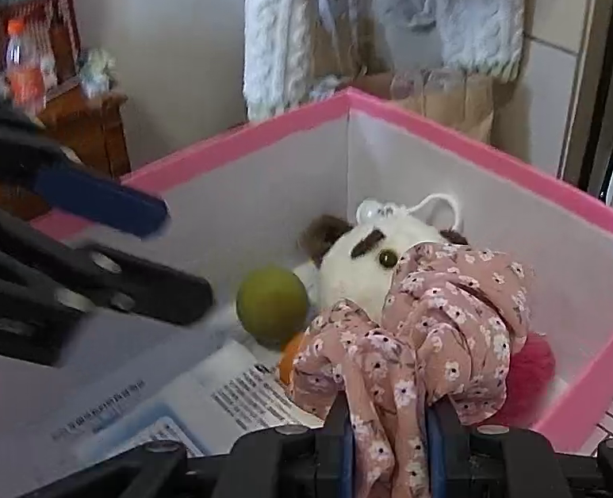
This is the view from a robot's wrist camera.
**Is pixel (x=160, y=244) out past 0.7 m from the camera?**
no

**What's the range from the camera to pixel (x=9, y=175)? Measure in m.**
approx. 0.199 m

**Looking at this photo, what's the depth of pixel (x=6, y=32)? Measure in m.**
approx. 1.051 m

**Along the viewing direction, how far away is pixel (x=286, y=342)? Measure in m.**
approx. 0.288 m

**Which of pixel (x=510, y=214) and pixel (x=599, y=225) is at the greater distance from the camera?**
pixel (x=510, y=214)

**Can you measure pixel (x=6, y=32) to pixel (x=286, y=342)? Measure in m.**
approx. 1.099 m

**How far is pixel (x=367, y=406) from where the picture was taken? Measure in m.**
approx. 0.119 m

